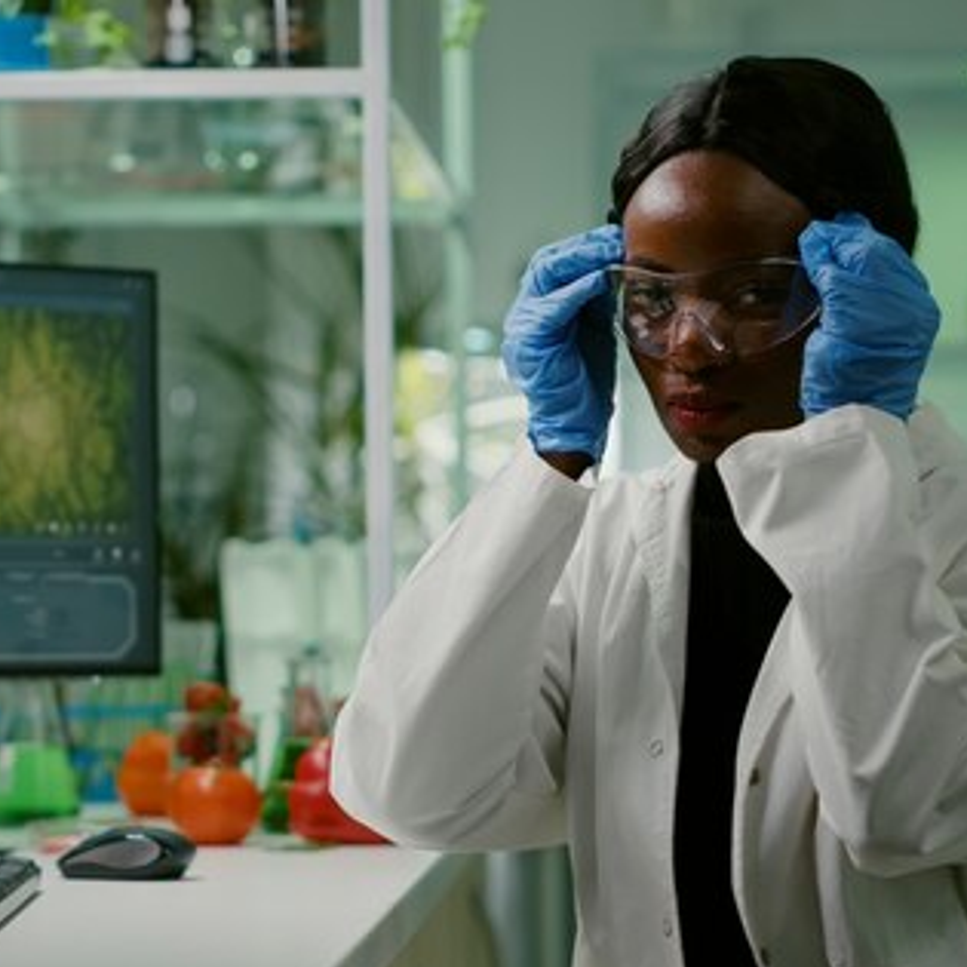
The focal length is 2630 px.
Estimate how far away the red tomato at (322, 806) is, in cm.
237.9
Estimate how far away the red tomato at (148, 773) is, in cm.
263.9
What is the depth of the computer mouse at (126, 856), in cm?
208.0
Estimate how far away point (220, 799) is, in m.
2.400
